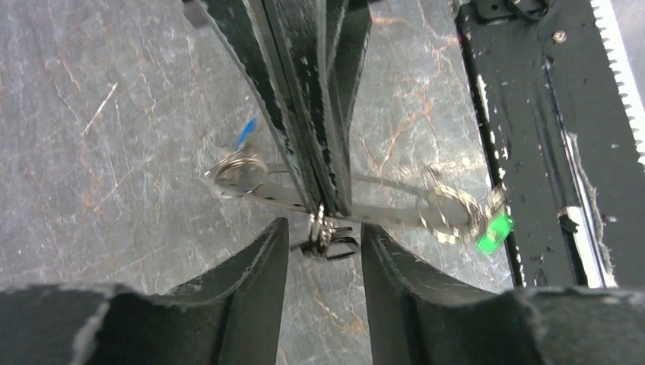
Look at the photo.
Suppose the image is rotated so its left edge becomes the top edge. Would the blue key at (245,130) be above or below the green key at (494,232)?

above

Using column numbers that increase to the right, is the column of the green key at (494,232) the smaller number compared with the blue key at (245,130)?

no

